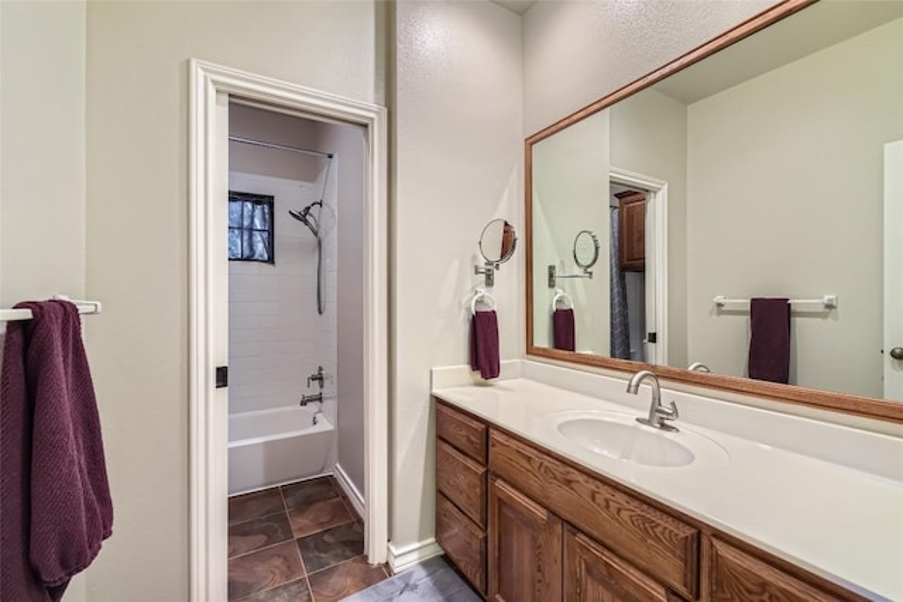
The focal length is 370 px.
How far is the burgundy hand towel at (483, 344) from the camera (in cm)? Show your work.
Edges: (483, 310), (485, 380)
True size: about 34.3 cm
Size in the image = sqrt((485 - 483)^2 + (380 - 310)^2) = 70 px
Depth = focal length * true size / size in the image = 370 * 34.3 / 70 = 181.3 cm
